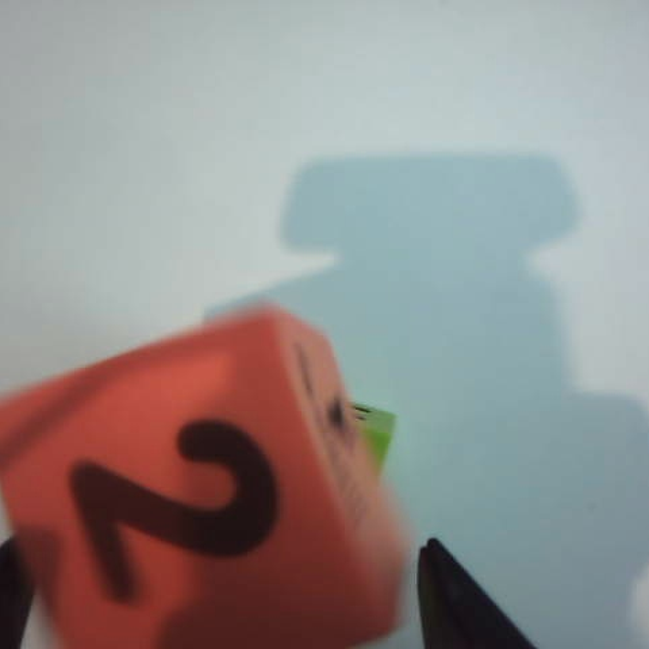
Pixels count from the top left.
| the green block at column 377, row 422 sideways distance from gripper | right 0.034 metres |
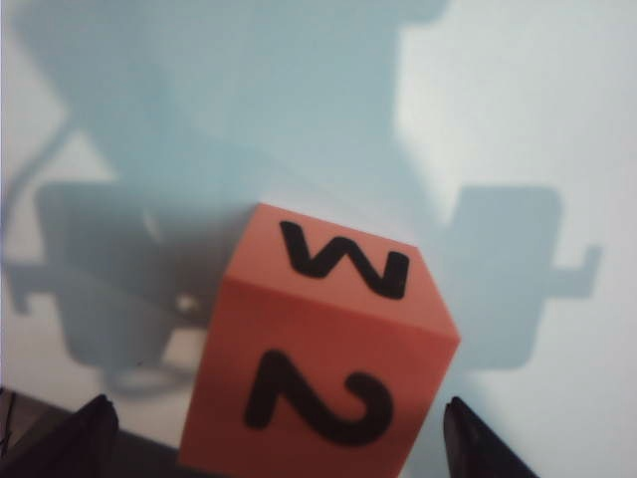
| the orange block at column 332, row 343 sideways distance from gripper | right 0.011 metres |
